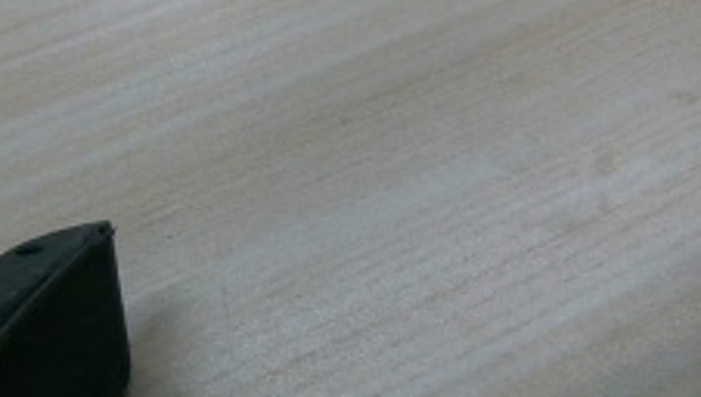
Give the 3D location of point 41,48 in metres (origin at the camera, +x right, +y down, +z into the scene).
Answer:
(-0.057, -0.028, 0.129)

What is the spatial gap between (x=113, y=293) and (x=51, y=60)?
62 millimetres

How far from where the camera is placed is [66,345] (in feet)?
0.243

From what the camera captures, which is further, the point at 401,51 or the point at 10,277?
the point at 401,51

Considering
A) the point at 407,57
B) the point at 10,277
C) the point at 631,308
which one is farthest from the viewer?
the point at 407,57

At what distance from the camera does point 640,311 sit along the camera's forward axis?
0.101 metres

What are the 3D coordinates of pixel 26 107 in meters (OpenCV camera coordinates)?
(-0.057, -0.016, 0.122)

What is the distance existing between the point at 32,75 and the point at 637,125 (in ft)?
0.357

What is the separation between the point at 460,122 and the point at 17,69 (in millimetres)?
81

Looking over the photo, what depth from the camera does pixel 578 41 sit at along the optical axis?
124 mm

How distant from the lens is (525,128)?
116 millimetres

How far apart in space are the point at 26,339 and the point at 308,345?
0.044 metres

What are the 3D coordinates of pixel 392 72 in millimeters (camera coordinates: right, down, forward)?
(8, -23, 123)

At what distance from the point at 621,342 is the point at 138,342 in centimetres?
7.3

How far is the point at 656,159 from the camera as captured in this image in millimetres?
113

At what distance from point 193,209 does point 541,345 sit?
0.060 metres

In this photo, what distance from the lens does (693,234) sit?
10.6 centimetres

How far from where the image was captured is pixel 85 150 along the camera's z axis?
0.118 meters

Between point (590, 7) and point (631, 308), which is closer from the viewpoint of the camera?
point (631, 308)

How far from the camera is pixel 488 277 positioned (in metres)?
0.105

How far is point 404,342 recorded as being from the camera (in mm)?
101

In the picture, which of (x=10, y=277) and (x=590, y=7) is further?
(x=590, y=7)

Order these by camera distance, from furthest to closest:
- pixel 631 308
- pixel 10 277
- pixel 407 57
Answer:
pixel 407 57 > pixel 631 308 > pixel 10 277
